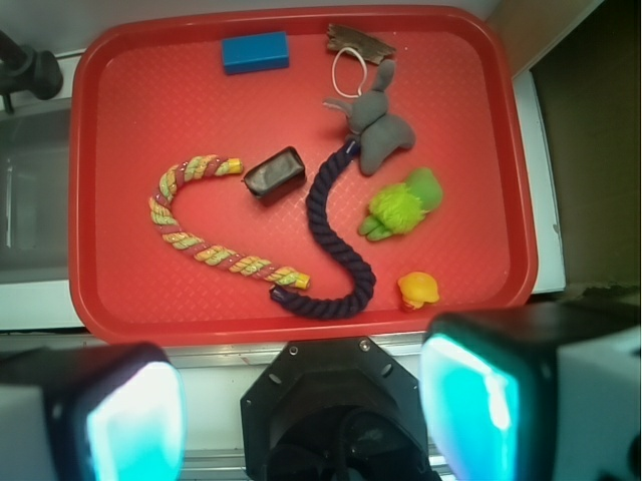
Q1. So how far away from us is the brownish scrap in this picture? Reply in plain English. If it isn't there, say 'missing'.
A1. The brownish scrap sits about 11.5 inches away.

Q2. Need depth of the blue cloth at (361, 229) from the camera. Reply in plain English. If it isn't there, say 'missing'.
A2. missing

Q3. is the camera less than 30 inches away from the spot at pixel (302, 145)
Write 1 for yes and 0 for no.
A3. 1

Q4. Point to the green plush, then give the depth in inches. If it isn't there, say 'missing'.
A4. (402, 205), 10.4 inches

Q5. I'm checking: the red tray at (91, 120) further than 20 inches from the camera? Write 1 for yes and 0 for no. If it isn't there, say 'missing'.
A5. 0

